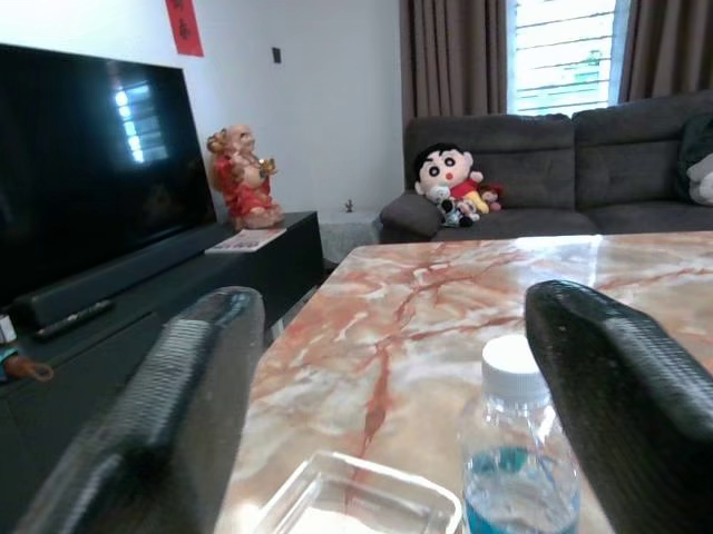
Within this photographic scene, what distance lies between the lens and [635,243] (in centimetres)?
72.8

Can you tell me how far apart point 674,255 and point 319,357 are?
21.32 inches

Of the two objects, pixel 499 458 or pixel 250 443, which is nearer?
pixel 499 458

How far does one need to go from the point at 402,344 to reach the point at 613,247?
1.426 feet

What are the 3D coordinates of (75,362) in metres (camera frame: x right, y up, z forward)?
(-0.598, -0.207, 0.944)

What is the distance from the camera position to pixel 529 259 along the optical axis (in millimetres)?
710

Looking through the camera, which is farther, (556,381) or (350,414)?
(350,414)

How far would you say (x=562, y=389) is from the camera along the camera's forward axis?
87 millimetres

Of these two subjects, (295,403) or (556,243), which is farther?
(556,243)

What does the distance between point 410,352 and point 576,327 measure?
0.41m

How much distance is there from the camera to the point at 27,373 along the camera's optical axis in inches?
33.89

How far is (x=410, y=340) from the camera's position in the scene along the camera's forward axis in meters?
0.50

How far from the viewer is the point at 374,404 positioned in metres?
0.40

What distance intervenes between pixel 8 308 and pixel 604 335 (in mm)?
1314

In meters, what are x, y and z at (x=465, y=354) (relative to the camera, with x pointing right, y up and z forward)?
(0.107, -0.092, 0.460)

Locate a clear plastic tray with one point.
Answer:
(357, 501)

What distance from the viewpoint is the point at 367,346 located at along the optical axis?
0.50 meters

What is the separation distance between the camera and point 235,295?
91 millimetres
